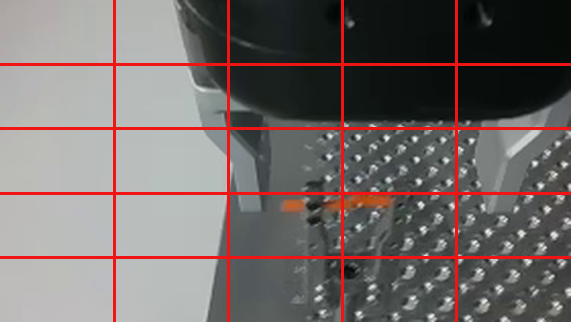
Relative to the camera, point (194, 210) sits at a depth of 413 mm.
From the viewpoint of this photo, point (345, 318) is 235 mm away.
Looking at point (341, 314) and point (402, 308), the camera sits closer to point (341, 314).
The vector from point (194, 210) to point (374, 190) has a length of 119 mm.
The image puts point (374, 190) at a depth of 403 mm.
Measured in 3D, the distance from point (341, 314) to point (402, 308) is 119 mm.
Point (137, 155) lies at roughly 455 mm from the camera.
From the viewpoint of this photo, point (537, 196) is 393 mm away.
